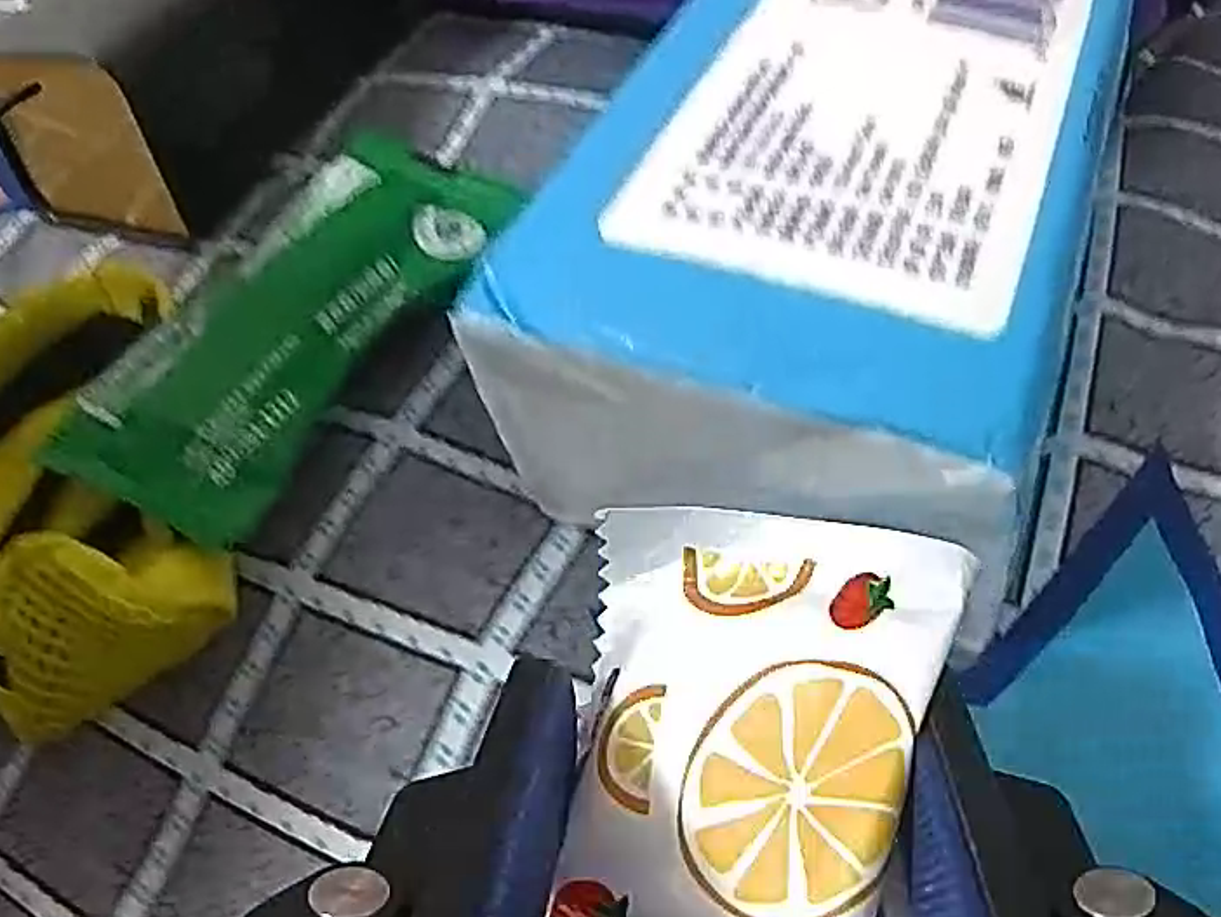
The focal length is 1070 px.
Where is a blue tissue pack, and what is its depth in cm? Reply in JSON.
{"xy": [792, 282], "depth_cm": 15.6}
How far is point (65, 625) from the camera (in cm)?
16.5
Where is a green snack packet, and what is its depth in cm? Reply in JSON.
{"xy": [202, 416], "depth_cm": 19.1}
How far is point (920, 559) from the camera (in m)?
0.117
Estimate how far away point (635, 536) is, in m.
0.134
